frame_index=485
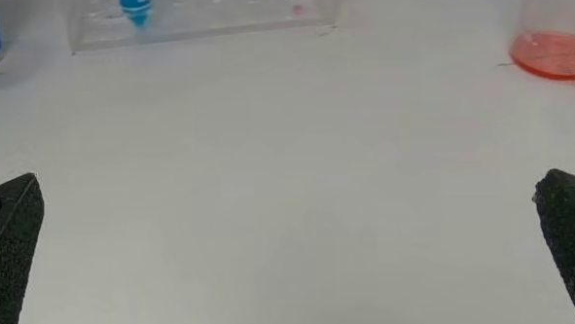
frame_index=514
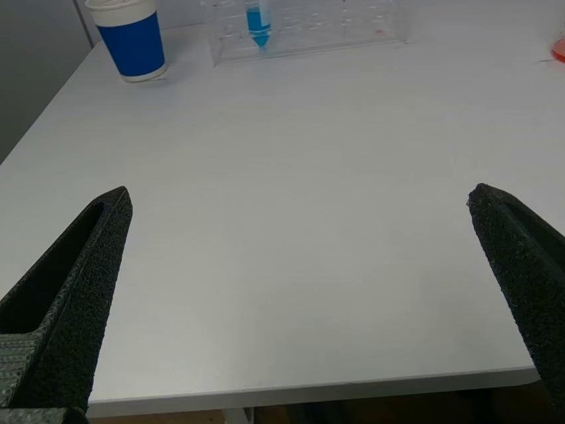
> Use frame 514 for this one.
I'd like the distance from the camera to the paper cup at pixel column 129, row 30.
~46.7cm
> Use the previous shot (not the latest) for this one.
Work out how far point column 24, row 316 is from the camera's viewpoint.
~34.0cm
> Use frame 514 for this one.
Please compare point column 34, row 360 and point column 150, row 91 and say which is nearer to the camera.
Point column 34, row 360
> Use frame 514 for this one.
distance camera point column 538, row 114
~36.5cm
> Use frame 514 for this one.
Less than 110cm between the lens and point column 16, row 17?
Yes
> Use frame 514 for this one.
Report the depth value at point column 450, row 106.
~39.0cm
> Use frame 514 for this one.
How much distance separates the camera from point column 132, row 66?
~49.6cm
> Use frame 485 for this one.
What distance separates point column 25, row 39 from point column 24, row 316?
~31.1cm
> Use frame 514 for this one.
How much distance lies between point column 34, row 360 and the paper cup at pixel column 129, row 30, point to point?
~47.3cm
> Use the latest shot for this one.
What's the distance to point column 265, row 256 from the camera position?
~28.5cm
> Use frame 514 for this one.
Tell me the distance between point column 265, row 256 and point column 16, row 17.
~68.8cm
